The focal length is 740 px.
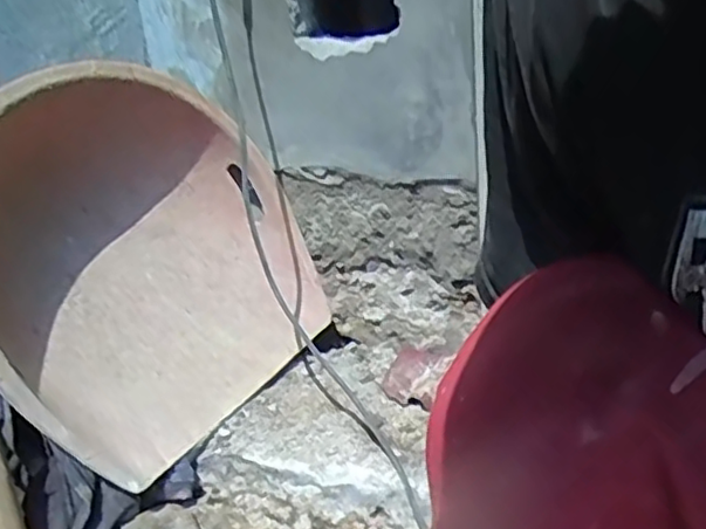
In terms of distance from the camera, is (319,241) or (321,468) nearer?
(321,468)

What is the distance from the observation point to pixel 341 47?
2.819 ft

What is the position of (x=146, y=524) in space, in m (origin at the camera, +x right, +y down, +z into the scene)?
(-0.224, 0.284, 0.789)

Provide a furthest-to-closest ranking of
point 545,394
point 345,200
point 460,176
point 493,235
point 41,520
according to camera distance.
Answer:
point 345,200, point 460,176, point 41,520, point 493,235, point 545,394

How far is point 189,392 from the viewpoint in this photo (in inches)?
34.77

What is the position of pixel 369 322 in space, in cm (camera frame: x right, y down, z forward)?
(2.2, 8.1, 101.8)

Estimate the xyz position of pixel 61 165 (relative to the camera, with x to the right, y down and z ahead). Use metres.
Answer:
(-0.340, -0.114, 0.877)

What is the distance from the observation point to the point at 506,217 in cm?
35.9

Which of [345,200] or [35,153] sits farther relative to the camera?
[345,200]

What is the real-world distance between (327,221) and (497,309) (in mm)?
704

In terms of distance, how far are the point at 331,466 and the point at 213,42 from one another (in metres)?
0.522

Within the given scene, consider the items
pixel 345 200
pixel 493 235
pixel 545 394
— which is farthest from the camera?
pixel 345 200

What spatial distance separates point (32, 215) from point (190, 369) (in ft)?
0.843

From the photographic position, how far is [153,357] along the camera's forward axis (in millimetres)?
898

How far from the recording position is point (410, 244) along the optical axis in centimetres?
95.7

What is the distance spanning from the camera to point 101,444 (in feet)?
2.522

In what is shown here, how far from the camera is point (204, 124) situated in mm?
1064

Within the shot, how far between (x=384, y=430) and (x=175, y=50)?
0.521 metres

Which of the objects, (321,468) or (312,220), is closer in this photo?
(321,468)

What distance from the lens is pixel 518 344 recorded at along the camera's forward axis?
266mm

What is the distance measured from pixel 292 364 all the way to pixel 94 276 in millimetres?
269

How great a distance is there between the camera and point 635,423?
9.20 inches
